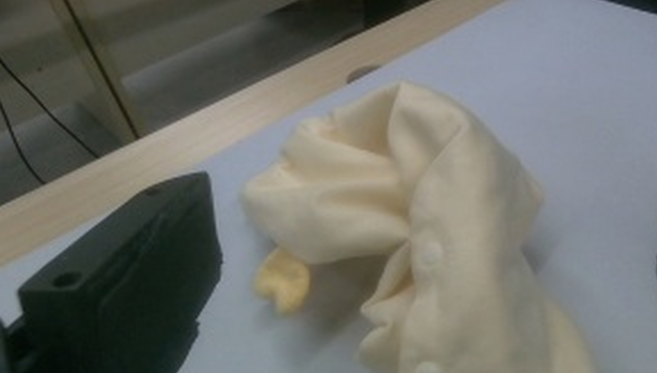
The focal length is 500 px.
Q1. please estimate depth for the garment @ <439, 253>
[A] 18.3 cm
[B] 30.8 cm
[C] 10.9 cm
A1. A

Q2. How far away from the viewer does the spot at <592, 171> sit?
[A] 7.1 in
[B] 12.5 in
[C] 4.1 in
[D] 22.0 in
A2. B

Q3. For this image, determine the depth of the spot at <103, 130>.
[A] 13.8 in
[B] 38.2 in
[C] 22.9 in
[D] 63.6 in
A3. D

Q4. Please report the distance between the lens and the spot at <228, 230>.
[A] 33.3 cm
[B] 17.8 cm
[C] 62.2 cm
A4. A

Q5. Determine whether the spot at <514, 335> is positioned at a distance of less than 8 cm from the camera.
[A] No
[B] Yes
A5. A

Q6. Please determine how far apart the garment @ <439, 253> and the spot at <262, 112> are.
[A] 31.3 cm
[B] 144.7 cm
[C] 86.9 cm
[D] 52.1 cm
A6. A

